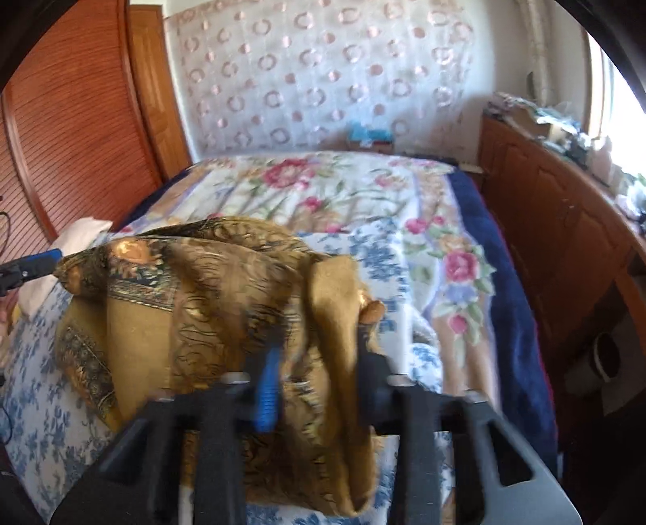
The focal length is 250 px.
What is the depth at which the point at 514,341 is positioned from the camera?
0.382 meters

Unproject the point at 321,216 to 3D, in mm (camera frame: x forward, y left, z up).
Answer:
(767, -16, 159)

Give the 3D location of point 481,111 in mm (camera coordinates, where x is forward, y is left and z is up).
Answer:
(1255, -1206, 1148)

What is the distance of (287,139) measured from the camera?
1781 millimetres

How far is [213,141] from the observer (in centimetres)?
186.5

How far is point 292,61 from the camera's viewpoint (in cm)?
131.8

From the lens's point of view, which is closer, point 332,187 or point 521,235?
point 332,187

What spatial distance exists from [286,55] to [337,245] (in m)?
1.837

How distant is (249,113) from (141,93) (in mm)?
992

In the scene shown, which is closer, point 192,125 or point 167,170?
point 167,170

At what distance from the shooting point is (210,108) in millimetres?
1639

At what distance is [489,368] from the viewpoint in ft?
1.178

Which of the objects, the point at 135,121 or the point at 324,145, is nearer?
the point at 135,121

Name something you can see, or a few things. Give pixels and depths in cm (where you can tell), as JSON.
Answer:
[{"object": "wooden wardrobe", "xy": [61, 121]}, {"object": "cloth", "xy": [202, 315], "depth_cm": 12.7}]

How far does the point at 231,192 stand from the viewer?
96.1 cm

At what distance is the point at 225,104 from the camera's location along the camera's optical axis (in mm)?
1607

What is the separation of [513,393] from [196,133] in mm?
2546

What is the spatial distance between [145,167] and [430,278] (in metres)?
1.375
